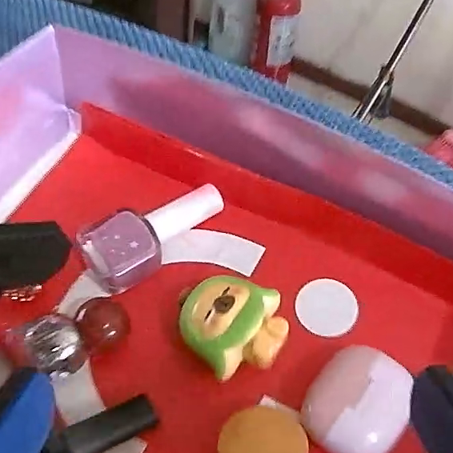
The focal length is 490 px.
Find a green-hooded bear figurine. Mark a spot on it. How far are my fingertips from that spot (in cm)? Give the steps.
Where the fingertips would meet: pixel (234, 372), depth ≈ 12.9 cm
Green-hooded bear figurine: pixel (230, 322), depth ≈ 20.5 cm
Forward = object depth - fingertip depth = 20.5 - 12.9 = 7.6 cm
Right of the fingertips ≈ -0.1 cm
Down from the fingertips ≈ 0.0 cm
Total distance = sqrt(forward^2 + right^2 + down^2) = sqrt(7.6^2 + (-0.1)^2 + 0.0^2) = 7.6 cm
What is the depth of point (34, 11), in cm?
38.8
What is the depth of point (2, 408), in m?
0.088
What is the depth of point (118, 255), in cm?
23.4
